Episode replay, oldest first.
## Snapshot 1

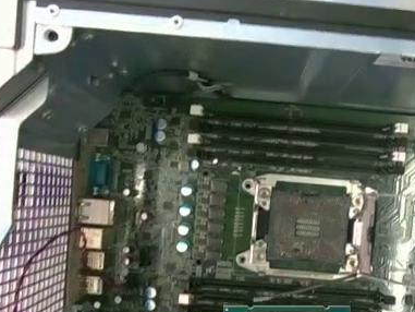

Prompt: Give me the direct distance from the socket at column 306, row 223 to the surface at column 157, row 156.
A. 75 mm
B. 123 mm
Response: B

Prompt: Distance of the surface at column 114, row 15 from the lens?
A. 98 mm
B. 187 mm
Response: B

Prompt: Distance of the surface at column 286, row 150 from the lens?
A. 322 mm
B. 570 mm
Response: A

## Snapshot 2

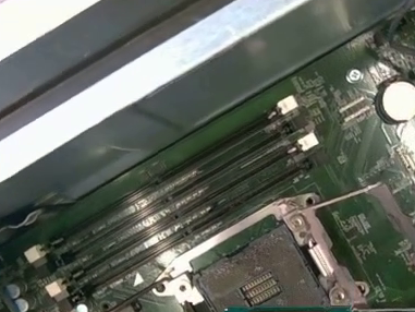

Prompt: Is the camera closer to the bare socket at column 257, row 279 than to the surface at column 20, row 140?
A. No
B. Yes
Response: A

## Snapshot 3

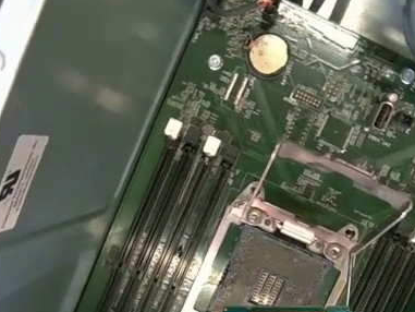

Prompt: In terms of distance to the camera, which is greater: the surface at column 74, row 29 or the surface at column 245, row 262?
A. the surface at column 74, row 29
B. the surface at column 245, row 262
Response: B

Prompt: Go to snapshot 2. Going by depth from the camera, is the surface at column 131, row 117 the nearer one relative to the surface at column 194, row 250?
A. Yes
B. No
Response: A

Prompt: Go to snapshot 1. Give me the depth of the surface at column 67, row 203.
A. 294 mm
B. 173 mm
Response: A

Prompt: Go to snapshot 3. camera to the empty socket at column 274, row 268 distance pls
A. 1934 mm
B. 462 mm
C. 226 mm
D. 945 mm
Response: C

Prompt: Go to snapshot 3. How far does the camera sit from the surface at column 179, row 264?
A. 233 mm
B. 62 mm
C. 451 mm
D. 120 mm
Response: A

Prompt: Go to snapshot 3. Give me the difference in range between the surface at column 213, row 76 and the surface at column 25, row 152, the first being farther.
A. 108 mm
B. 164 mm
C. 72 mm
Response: A

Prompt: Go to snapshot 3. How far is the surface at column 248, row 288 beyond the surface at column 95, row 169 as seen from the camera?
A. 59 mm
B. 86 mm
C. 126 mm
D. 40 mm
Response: D

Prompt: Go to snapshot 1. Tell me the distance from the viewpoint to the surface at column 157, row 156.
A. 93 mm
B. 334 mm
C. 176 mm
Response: B

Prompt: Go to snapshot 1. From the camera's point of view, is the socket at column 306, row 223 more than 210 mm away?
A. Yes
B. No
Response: A

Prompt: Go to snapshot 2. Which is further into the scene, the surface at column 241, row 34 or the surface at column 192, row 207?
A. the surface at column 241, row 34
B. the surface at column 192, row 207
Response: B

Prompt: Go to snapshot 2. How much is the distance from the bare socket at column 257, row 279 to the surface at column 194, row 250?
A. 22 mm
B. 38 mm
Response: B

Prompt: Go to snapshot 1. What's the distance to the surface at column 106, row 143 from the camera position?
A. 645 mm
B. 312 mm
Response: B

